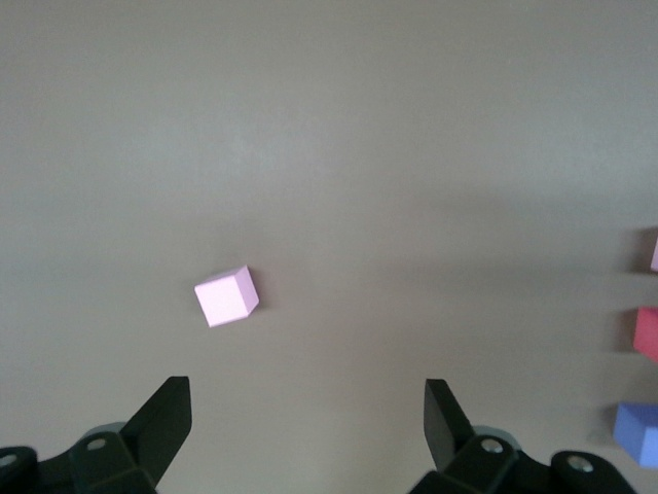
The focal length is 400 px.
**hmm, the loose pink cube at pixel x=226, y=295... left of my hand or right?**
left

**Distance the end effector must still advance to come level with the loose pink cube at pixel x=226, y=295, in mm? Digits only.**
383

